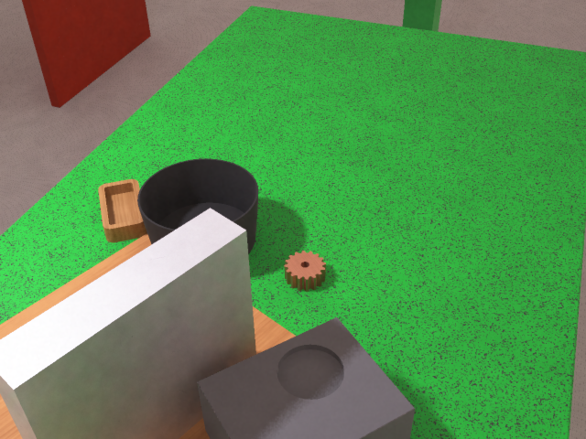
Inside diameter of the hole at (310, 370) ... 0.052 m
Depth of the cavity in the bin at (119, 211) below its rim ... 0.013 m
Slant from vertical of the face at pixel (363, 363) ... 90°
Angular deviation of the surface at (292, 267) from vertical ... 87°
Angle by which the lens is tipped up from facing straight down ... 50°
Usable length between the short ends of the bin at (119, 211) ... 0.072 m
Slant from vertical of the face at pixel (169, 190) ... 6°
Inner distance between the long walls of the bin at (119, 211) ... 0.033 m
